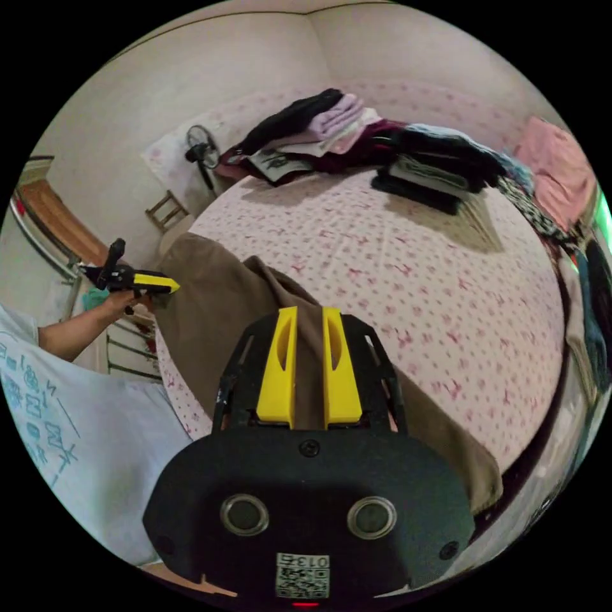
- the surface at (192, 320) distance from lens (cm): 33.3
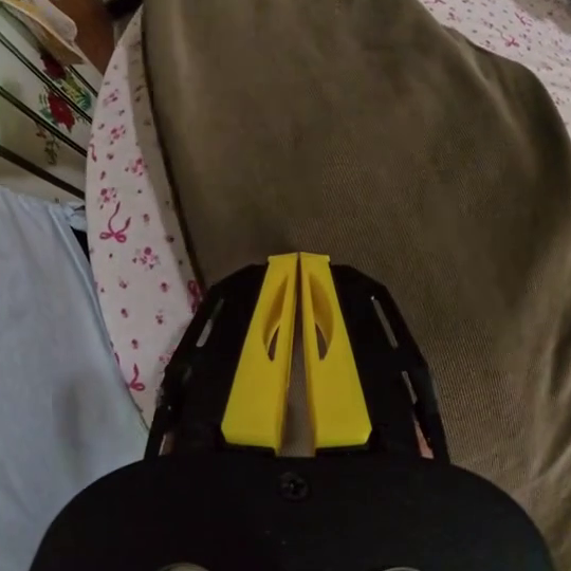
- the surface at (386, 122) distance from lens (cm): 17.1
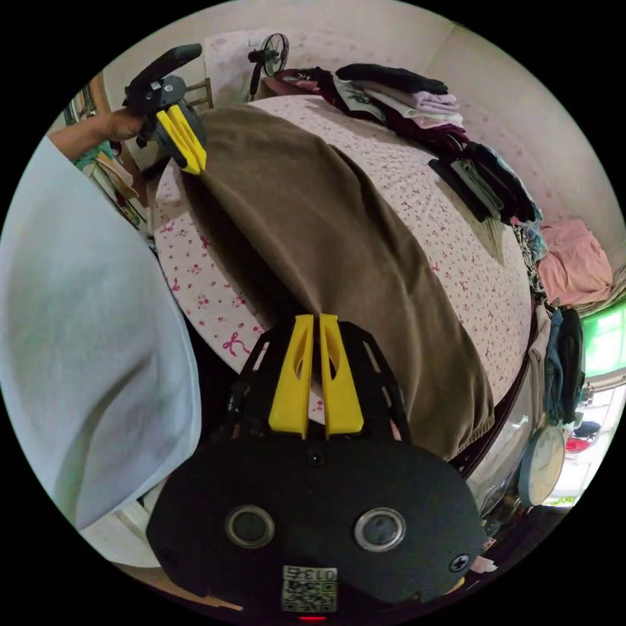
- the surface at (178, 351) distance from lens (cm): 18.5
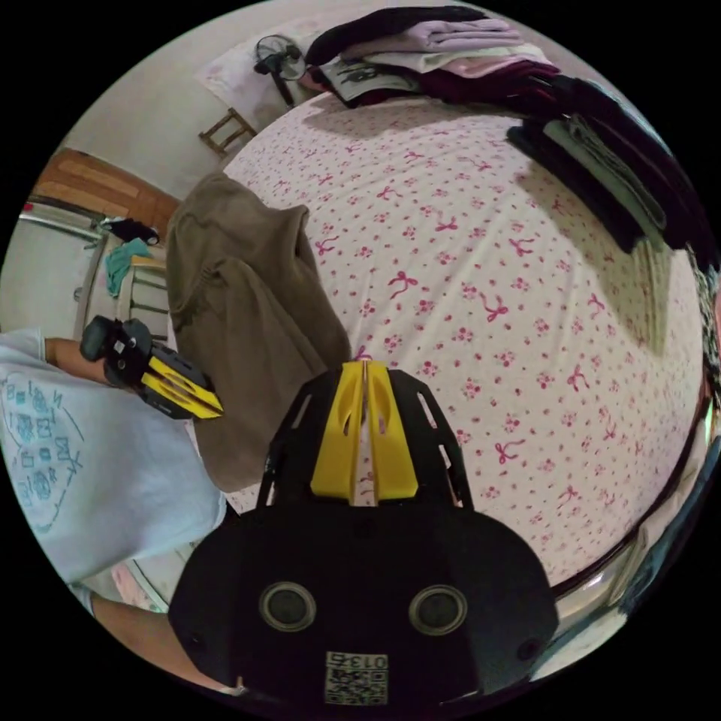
- the surface at (231, 336) distance from lens (cm): 24.5
